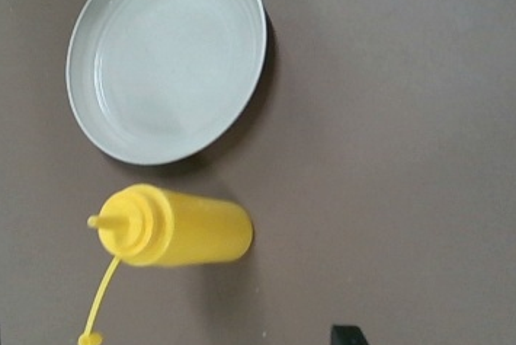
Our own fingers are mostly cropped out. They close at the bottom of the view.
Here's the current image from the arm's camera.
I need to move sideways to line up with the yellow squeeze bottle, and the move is 2.1 cm left.
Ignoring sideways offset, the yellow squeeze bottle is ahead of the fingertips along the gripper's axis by 14.9 cm.
